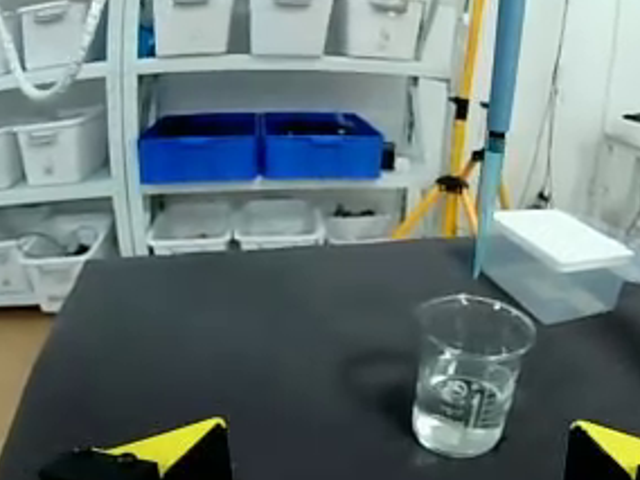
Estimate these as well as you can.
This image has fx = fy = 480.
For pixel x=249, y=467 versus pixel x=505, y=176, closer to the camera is pixel x=249, y=467.
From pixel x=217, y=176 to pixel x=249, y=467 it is 1.41 m.
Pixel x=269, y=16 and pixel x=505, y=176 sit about 1.57 m from each other.
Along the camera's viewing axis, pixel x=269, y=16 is 1.39 m out.
